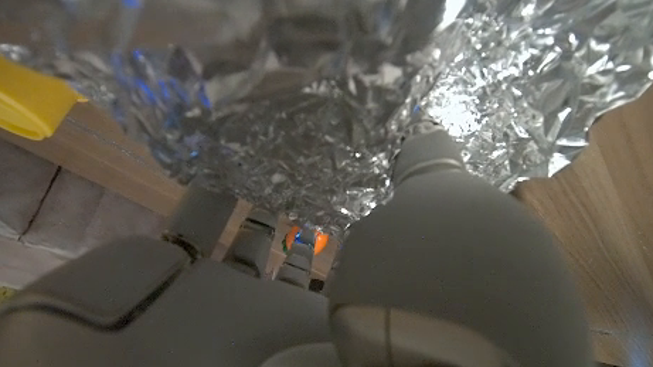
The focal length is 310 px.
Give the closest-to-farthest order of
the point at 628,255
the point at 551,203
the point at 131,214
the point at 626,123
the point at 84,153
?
1. the point at 626,123
2. the point at 551,203
3. the point at 628,255
4. the point at 84,153
5. the point at 131,214

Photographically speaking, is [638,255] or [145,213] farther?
[145,213]

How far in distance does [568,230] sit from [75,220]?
0.638m

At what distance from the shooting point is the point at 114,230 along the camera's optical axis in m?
0.527

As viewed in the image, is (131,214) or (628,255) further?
(131,214)

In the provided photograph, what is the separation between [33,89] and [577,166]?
298 mm

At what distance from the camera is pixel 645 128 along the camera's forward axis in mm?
125

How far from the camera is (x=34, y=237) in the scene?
46.0 centimetres

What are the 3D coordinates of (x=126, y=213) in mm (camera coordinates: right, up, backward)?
(-361, -50, -546)

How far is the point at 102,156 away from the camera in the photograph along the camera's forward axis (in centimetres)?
36.8

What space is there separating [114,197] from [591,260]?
0.640 metres

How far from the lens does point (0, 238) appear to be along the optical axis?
0.437 metres

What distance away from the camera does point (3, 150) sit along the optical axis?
18.09 inches

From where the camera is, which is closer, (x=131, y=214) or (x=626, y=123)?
(x=626, y=123)

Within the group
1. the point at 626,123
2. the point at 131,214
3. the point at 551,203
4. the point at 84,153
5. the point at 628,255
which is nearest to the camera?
the point at 626,123

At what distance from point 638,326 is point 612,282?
10.9 cm

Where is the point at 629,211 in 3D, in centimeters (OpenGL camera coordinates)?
(15.2, -1.4, -16.7)

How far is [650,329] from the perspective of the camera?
294mm

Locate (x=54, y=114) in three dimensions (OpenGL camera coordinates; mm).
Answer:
(-180, 42, -201)

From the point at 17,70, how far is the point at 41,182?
16.24 inches

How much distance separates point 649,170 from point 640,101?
4.3 centimetres

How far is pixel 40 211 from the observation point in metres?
0.471

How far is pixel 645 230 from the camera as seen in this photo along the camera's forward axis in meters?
0.176
